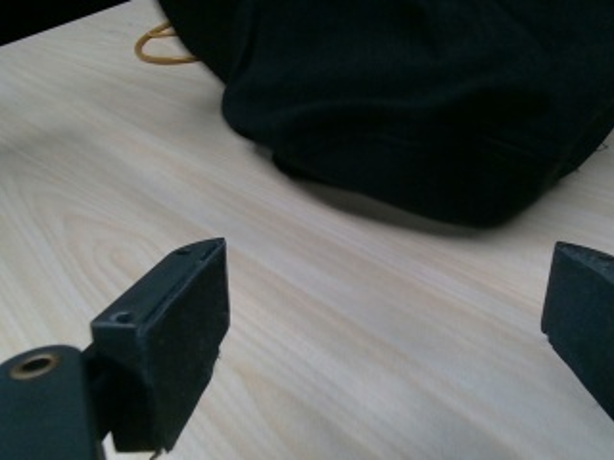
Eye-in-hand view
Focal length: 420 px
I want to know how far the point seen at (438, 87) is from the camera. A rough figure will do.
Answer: 15cm
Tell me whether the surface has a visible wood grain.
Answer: Yes, the surface shows a wood grain.
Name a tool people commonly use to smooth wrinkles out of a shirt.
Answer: An iron
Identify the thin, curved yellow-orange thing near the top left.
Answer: It is a thin loop that looks like a cord or band.
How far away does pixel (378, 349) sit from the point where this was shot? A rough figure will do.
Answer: 14cm
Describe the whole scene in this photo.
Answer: A crumpled piece of dark fabric lies on a light wood-grain surface, with a thin yellow-orange loop near the top left. Two dark gripper fingers reach in from the lower left and the right edge.
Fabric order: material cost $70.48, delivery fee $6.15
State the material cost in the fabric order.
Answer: $70.48
